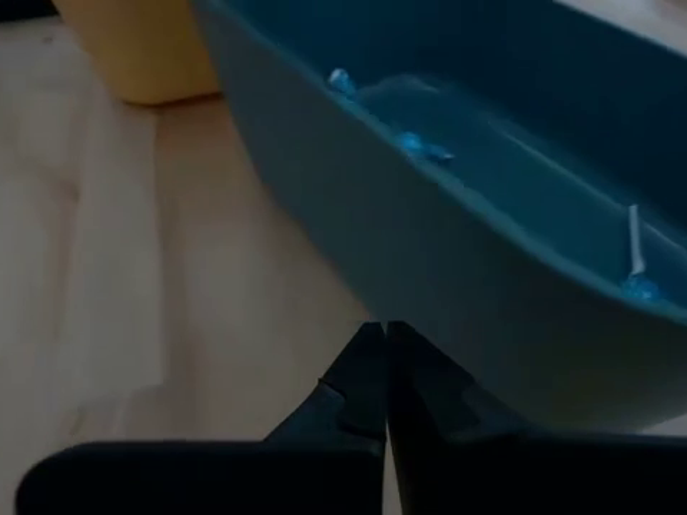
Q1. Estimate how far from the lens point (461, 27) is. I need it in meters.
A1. Roughly 0.303 metres

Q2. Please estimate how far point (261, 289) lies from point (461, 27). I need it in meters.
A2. Roughly 0.215 metres

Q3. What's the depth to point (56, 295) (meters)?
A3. Roughly 0.224 metres

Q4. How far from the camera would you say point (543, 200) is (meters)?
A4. Roughly 0.258 metres

